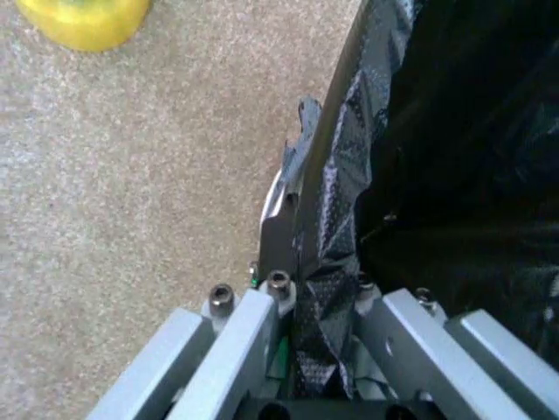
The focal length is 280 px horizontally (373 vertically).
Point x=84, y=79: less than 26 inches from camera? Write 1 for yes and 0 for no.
1
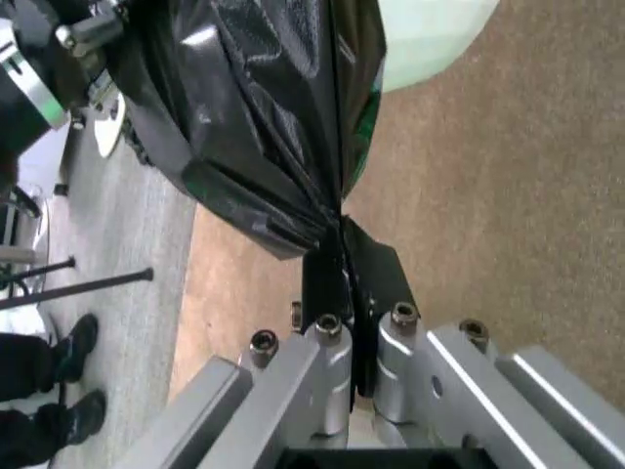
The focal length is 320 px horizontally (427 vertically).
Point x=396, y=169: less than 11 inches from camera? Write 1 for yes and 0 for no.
0
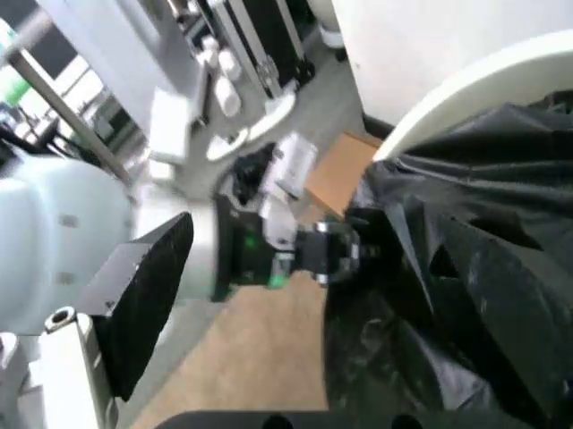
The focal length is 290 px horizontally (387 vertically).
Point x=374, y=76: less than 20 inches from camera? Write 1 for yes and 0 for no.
0
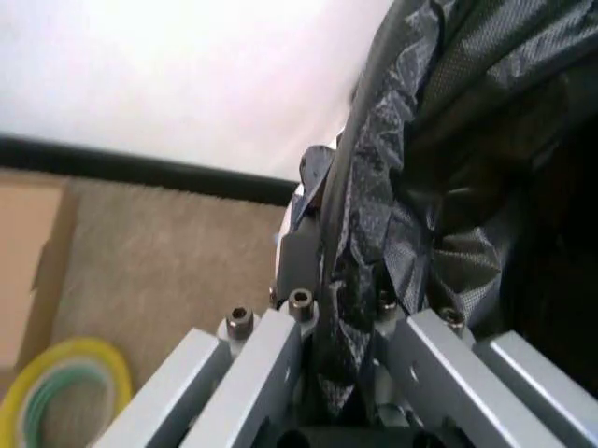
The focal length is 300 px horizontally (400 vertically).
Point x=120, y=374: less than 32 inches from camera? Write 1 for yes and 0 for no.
1
